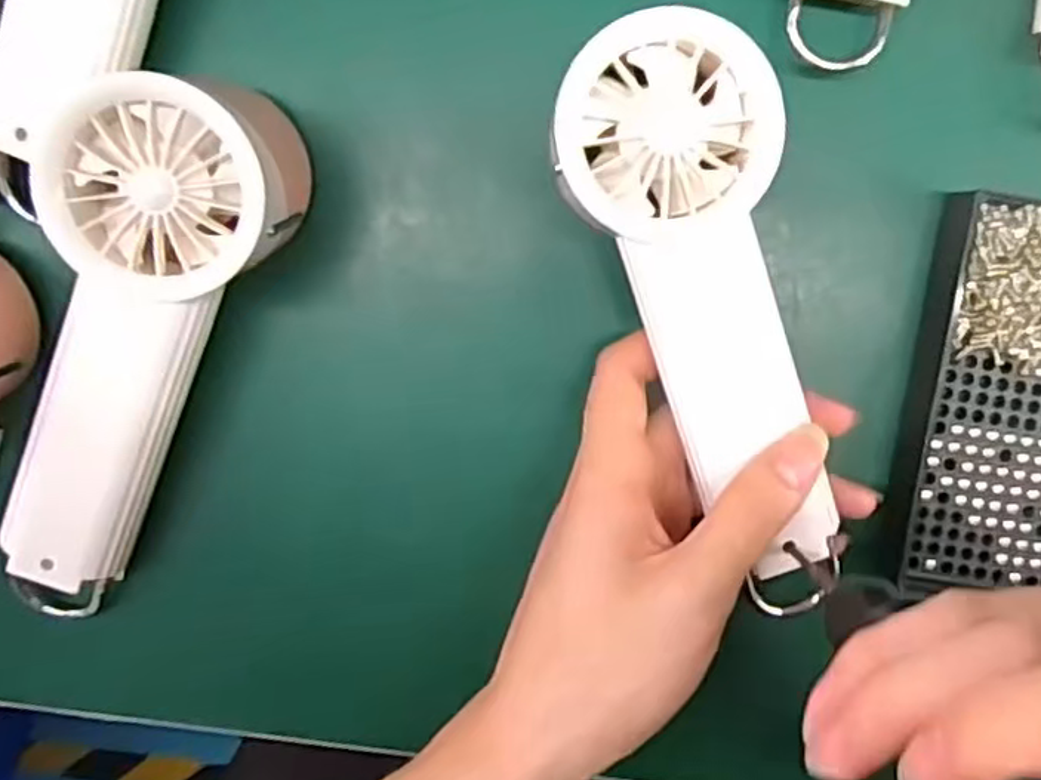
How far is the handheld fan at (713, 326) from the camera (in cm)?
26.9
